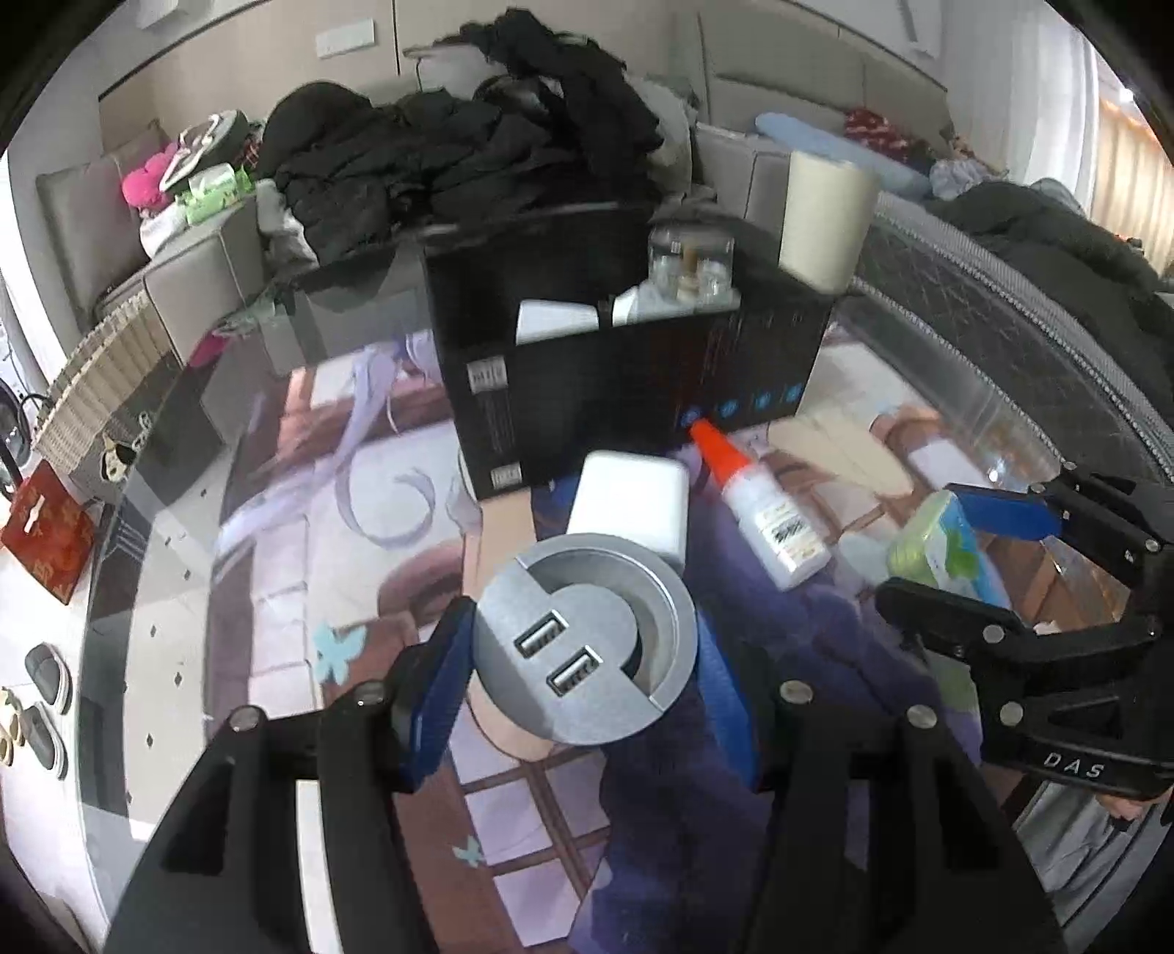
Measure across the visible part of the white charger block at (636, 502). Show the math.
True size ≈ 4.1 cm
Opposite edges: (579, 485), (687, 517)
Apparent size = sqrt((687 - 579)^2 + (517 - 485)^2) = 113 px
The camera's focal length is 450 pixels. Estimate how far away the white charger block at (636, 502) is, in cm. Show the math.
Depth = focal length * true size / apparent size = 450 * 4.1 / 113 = 16.3 cm
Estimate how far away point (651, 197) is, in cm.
79.2
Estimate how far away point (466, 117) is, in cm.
65.8
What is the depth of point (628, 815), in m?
0.113
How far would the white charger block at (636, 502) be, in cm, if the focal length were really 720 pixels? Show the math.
Depth = focal length * true size / apparent size = 720 * 4.1 / 113 = 26.1 cm
